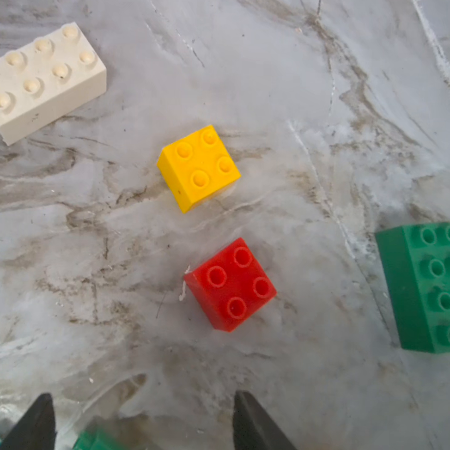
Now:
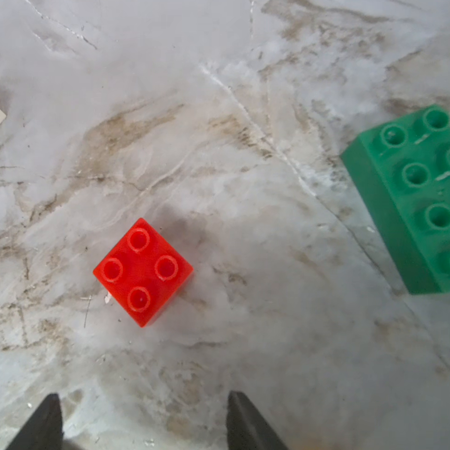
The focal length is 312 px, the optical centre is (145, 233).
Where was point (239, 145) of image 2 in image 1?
[307, 199]
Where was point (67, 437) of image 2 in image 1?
[124, 418]
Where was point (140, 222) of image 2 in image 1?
[241, 242]
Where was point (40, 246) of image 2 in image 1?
[123, 231]
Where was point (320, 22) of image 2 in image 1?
[377, 126]
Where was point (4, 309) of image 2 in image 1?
[77, 281]
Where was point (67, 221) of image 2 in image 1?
[154, 216]
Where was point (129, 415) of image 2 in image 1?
[186, 404]
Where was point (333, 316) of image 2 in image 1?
[352, 353]
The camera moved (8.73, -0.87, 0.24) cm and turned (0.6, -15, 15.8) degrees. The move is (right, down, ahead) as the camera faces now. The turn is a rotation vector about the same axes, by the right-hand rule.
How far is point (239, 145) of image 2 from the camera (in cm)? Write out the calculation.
Match in image 1: (307, 199)
Lens distortion: small, but non-square pixels can throw off triangulation
Estimated depth ~ 15.5 cm
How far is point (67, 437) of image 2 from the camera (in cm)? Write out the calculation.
Match in image 1: (124, 418)
Lens distortion: small, but non-square pixels can throw off triangulation
Estimated depth ~ 14.2 cm
